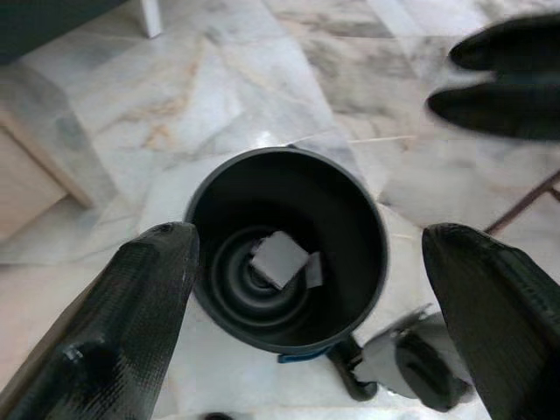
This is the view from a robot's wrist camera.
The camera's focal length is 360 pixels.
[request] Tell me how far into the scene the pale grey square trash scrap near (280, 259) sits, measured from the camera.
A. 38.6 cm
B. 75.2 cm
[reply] B
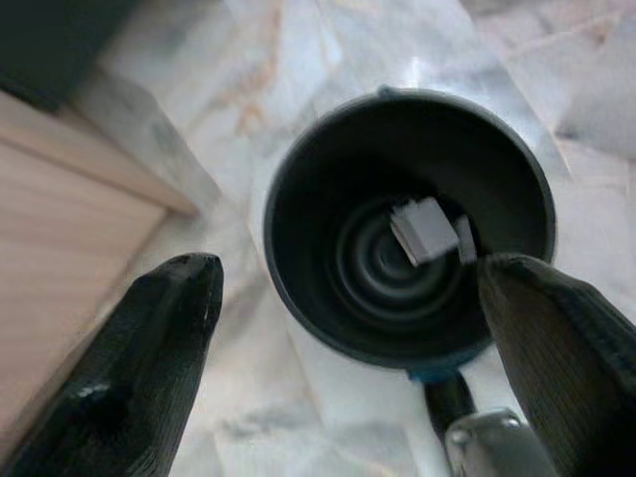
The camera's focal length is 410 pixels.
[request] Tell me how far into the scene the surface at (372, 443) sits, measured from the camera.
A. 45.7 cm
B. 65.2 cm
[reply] B
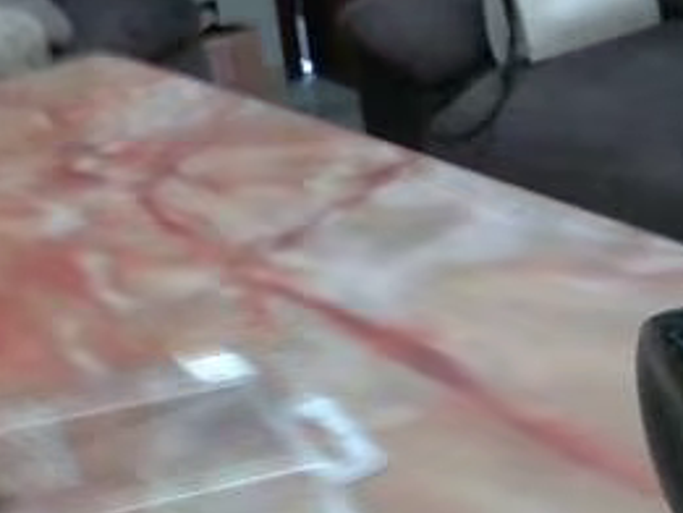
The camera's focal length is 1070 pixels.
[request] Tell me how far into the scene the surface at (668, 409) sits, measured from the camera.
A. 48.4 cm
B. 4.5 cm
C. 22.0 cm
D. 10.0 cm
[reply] D
